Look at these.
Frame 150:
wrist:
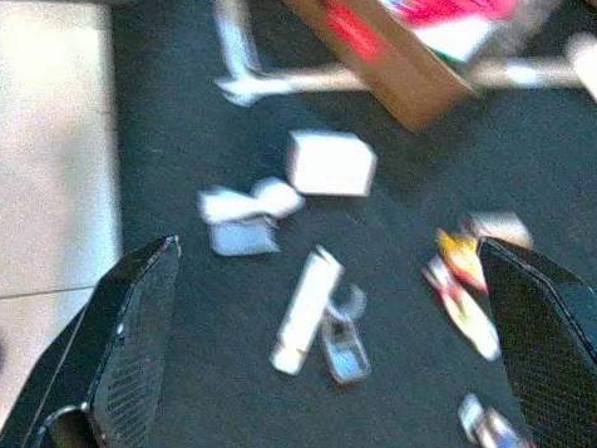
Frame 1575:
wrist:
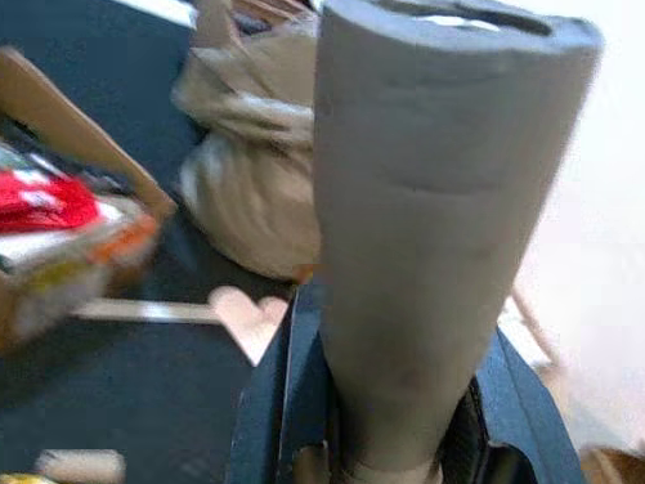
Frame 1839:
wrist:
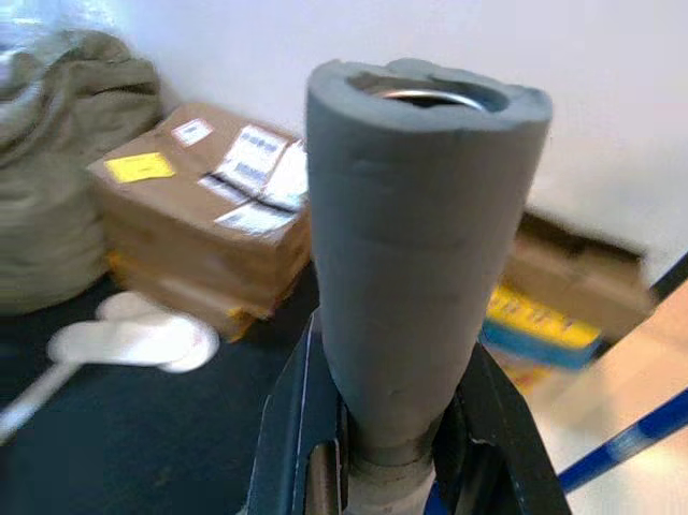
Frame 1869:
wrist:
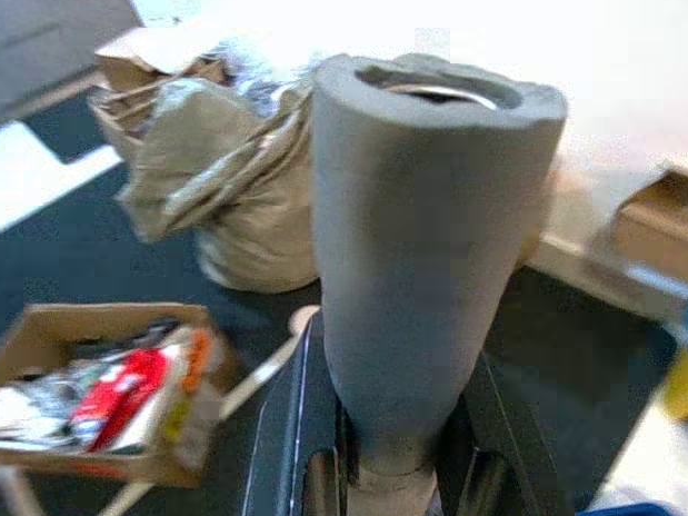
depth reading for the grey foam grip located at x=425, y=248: 54 millimetres
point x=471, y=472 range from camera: 66 millimetres
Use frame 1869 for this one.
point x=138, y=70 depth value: 1190 millimetres
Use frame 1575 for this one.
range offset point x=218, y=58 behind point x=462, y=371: 877 millimetres
